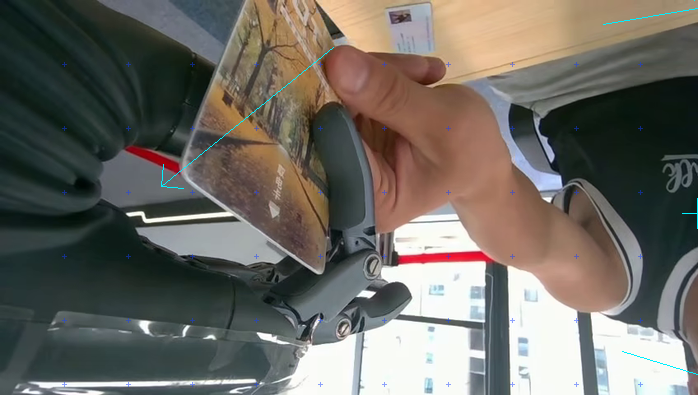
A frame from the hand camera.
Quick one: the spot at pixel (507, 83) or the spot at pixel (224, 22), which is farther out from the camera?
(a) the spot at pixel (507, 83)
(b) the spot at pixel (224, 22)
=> b
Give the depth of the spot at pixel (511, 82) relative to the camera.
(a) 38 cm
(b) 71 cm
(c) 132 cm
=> b
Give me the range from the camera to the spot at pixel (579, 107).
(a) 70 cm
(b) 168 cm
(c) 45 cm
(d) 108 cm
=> a
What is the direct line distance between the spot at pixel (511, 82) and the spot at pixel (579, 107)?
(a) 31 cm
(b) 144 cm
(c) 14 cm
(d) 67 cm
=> c
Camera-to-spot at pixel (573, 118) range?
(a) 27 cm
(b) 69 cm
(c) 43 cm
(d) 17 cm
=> b
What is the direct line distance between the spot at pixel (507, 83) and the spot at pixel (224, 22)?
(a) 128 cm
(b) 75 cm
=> a
